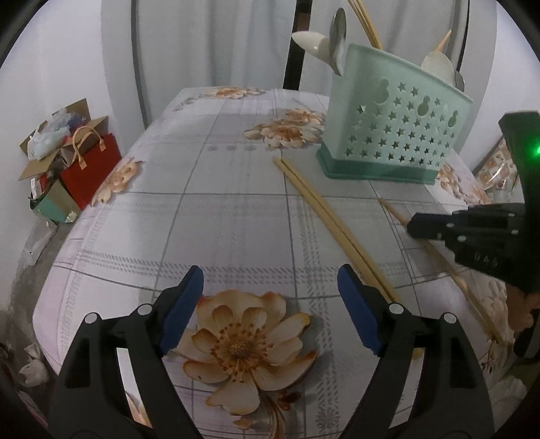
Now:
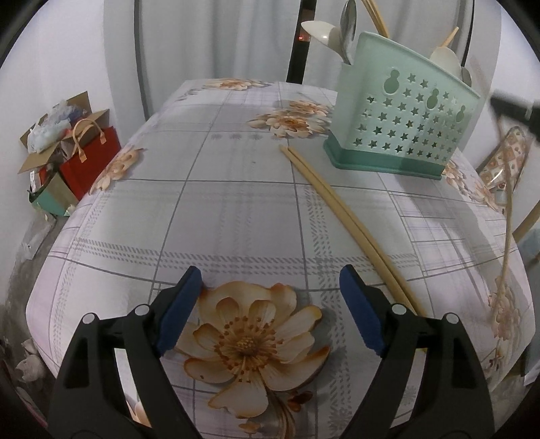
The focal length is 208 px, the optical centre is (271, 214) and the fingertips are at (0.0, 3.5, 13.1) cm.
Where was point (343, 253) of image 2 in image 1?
[331, 262]
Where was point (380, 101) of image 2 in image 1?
[370, 111]
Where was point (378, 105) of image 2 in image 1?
[368, 115]
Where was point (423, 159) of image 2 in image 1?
[415, 165]
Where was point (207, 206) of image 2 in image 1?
[204, 218]
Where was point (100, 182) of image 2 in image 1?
[101, 194]
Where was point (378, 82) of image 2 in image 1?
[367, 93]
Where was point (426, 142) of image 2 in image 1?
[418, 149]
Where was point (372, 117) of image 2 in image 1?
[362, 127]
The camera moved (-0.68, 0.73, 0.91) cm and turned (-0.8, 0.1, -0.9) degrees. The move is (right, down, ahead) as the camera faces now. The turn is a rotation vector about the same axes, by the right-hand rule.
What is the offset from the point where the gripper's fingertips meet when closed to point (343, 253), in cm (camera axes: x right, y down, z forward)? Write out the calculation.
Match in image 1: (331, 262)
Lens distortion: small
With the camera's turn undone = (331, 262) rotated by (0.8, -0.1, 0.9) degrees = (330, 260)
Disparity in x = 330 - 343 = -13 px
Pixels from centre = 330 - 271 = 59 px
Depth = (focal length * move right - pixels from centre * move ahead) / disparity = (208 * (-0.68) - 59 * 0.91) / (-13) = (-141.44 - 53.69) / (-13) = -195.13 / (-13) = 15.0 cm
Right of the camera ~ 5.5 cm
Down from the camera ~ 3.0 cm
From the fingertips = (right, down, depth) - fingertips = (5.5, 3.0, 15.0) - (0.0, 3.5, 13.1) = (5.5, -0.5, 1.9) cm
Between the fingers? no
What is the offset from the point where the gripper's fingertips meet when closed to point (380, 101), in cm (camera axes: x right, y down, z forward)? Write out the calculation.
Match in image 1: (370, 111)
Lens distortion: too large to triangulate
Estimated depth ~ 15.1 cm
Right of the camera ~ 10.0 cm
Down from the camera ~ -10.4 cm
From the fingertips = (right, down, depth) - fingertips = (10.0, -10.4, 15.1) - (0.0, 3.5, 13.1) = (10.0, -13.9, 2.0) cm
Between the fingers? no
